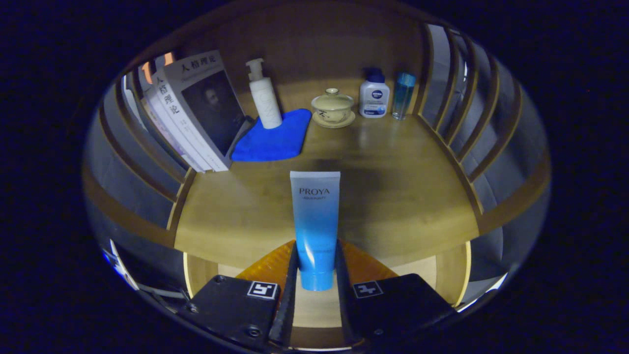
Prompt: Estimate the blue tube at (315, 226)'s real width, not how big it looks in the image. (in m) No need to be exact.
Response: 0.03 metres.

Prompt: Please estimate how far the white lotion bottle at (374, 96) lies from the white pump bottle at (264, 96). (in m) No need to be exact.
Response: 0.21 metres.

Prompt: Which is farther away in this picture, the blue tube at (315, 226) or the blue cloth at (273, 137)?
Response: The blue cloth.

Prompt: Please report the distance between the lens and the lidded tea bowl at (332, 108). (in m) No need to be exact.
Response: 0.26 metres.

